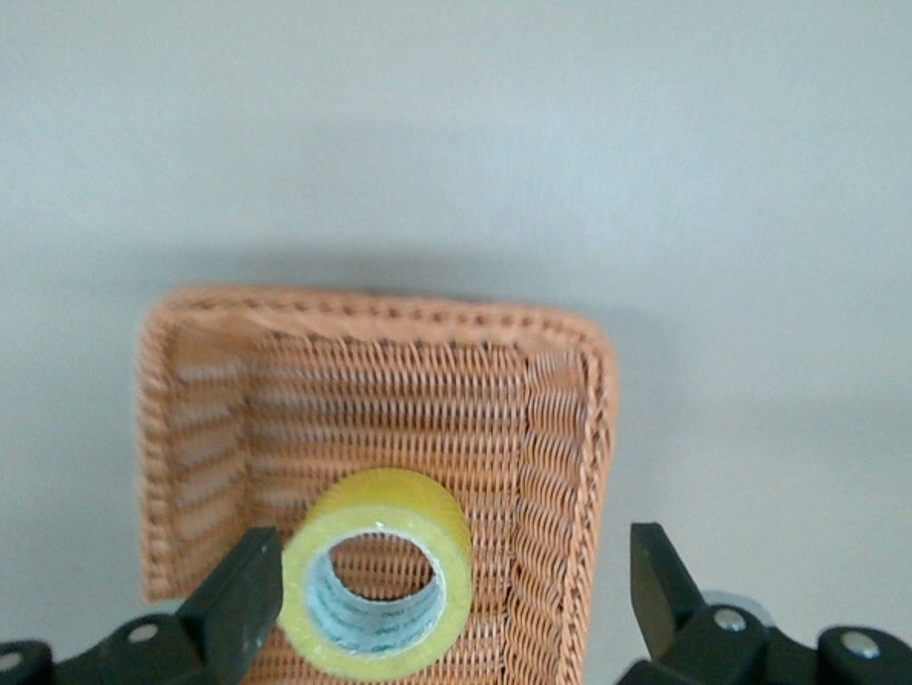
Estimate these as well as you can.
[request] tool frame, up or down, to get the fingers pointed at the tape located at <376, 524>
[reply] It's down in the gripper's frame.
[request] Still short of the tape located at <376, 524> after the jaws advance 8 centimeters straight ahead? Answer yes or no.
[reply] yes
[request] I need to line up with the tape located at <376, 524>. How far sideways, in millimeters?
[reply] From here, 53 millimeters left.
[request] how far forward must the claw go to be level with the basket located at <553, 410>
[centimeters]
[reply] Something like 17 centimeters.
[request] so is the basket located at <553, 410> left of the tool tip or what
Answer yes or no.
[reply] no
